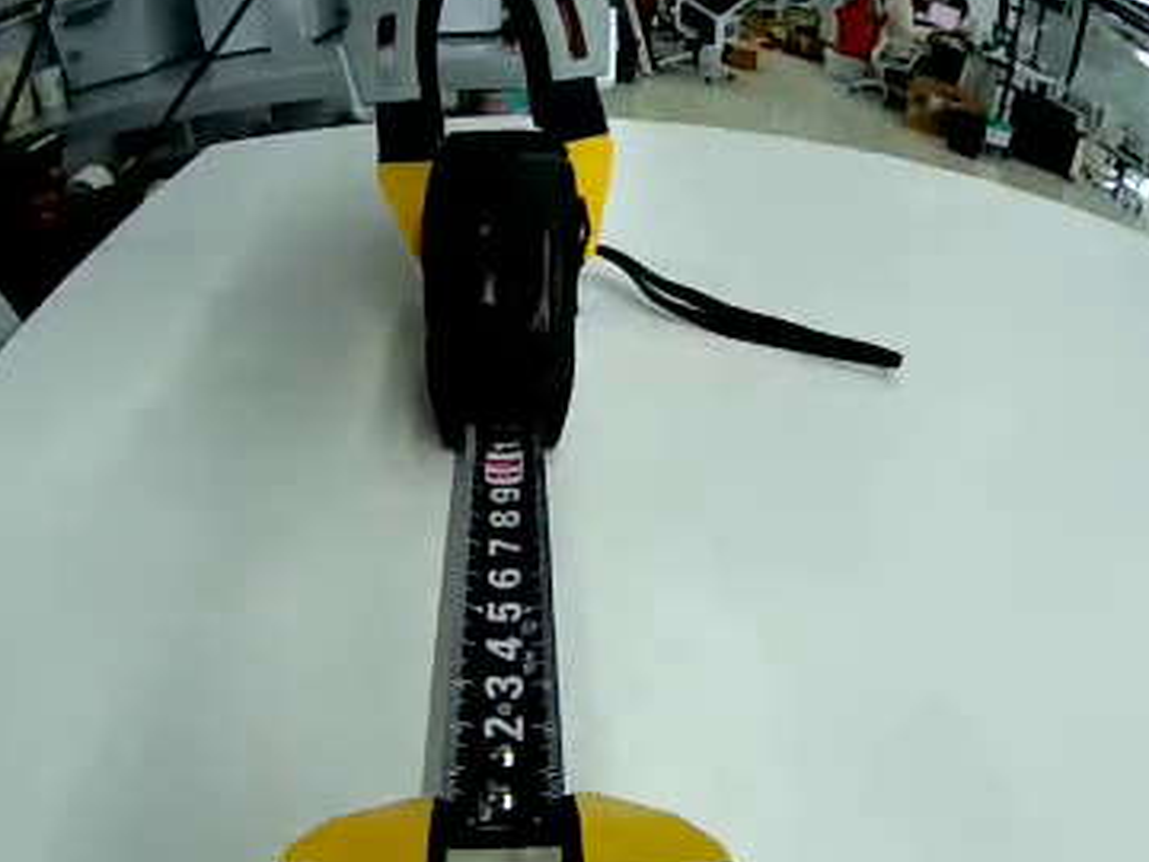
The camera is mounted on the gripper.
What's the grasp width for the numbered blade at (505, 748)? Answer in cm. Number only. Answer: 2.1
